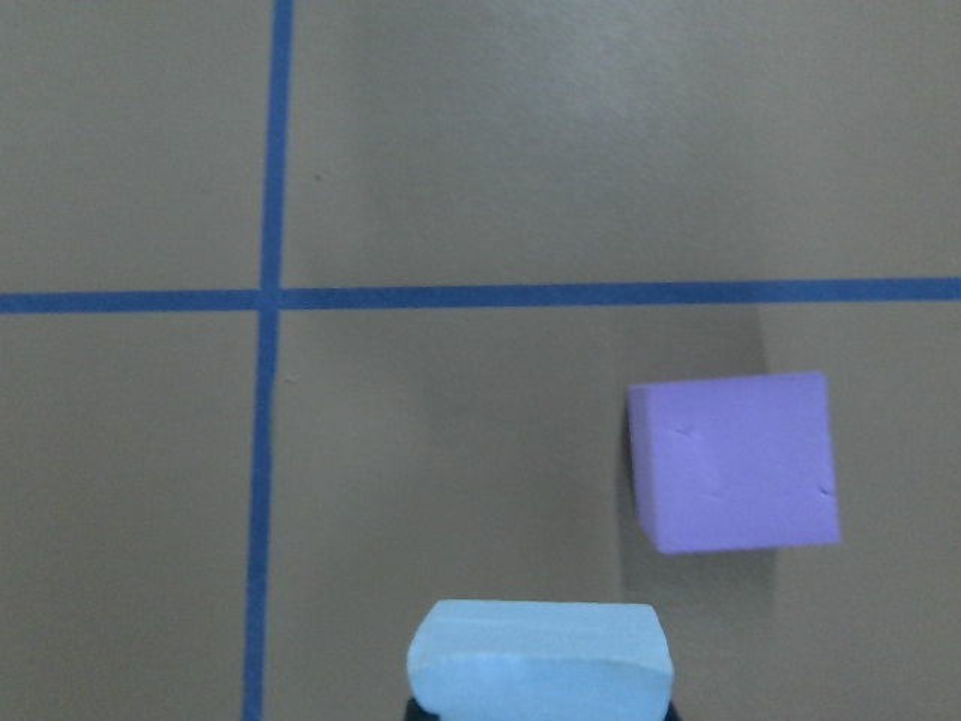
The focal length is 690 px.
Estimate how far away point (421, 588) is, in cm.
30.8
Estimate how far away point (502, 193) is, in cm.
30.7
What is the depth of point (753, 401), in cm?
23.8
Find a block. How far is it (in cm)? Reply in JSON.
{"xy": [732, 454], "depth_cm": 23.8}
